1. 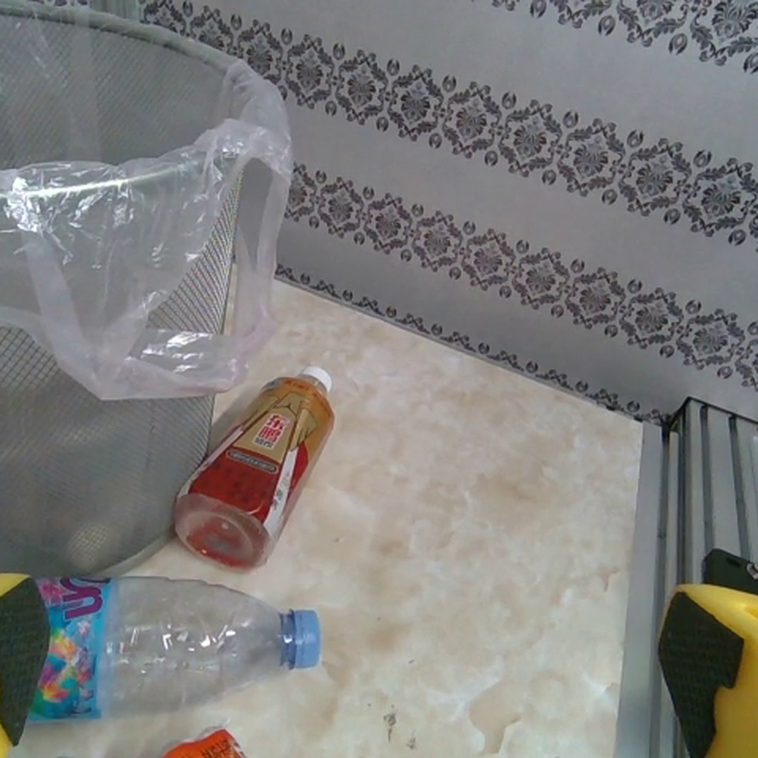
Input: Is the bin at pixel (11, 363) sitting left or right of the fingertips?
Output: left
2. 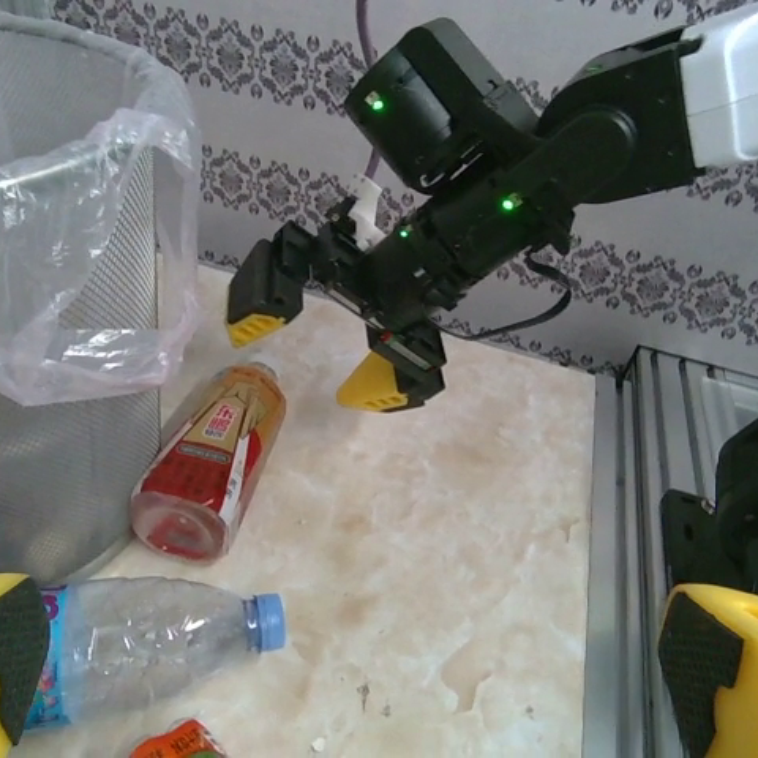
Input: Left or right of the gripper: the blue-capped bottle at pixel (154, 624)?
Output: left
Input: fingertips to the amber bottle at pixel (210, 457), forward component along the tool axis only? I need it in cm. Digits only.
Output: 27.6
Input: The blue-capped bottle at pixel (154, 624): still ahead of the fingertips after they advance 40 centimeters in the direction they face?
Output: Nope.
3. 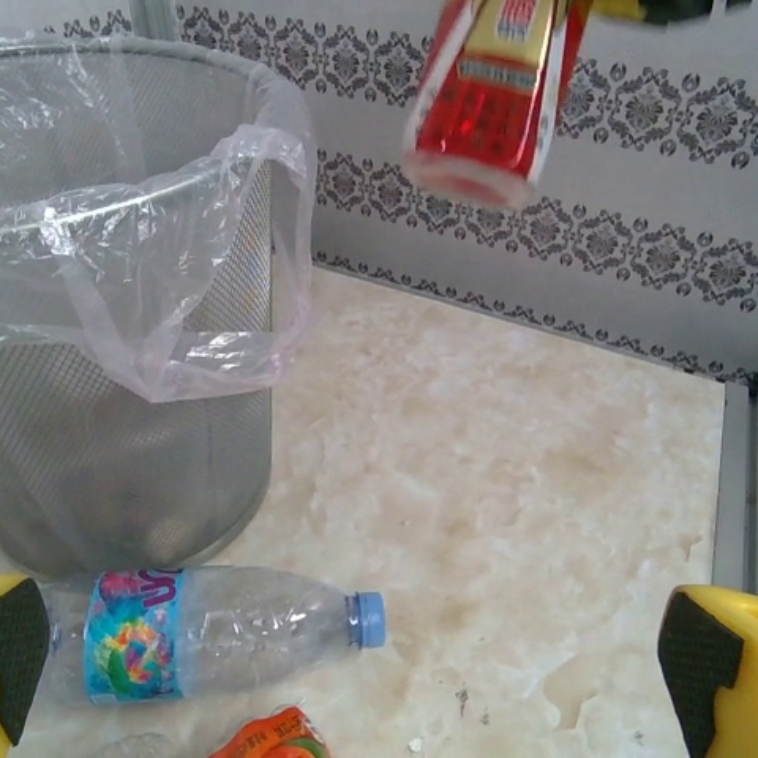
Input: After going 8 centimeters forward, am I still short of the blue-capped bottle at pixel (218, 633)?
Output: Yep.
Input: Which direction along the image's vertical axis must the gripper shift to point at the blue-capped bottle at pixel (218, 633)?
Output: down
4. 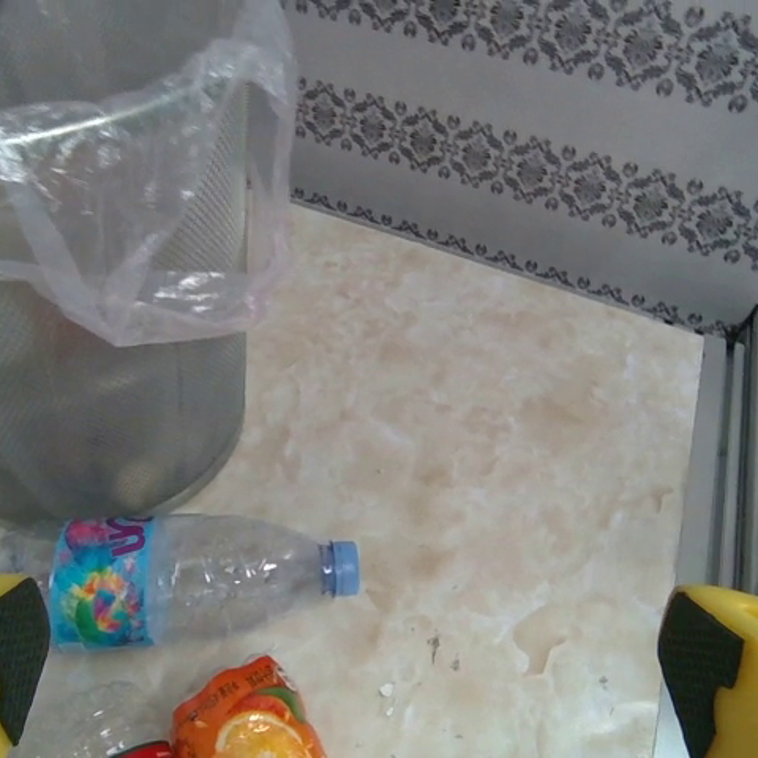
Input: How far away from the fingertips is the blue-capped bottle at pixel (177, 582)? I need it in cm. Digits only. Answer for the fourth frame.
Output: 25.8
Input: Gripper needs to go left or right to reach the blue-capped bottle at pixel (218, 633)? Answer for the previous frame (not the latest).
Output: left
